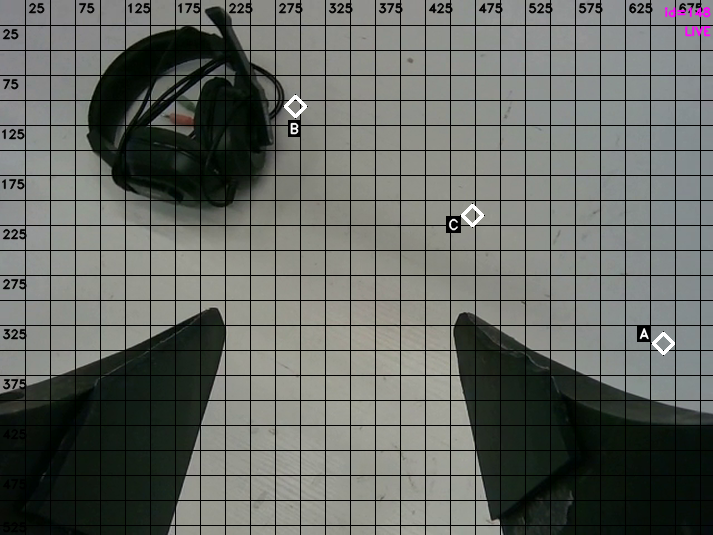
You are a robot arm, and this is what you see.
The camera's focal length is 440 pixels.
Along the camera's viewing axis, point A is 358 mm out.
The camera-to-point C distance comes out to 396 mm.
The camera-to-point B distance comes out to 435 mm.
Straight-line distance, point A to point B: 396 mm.
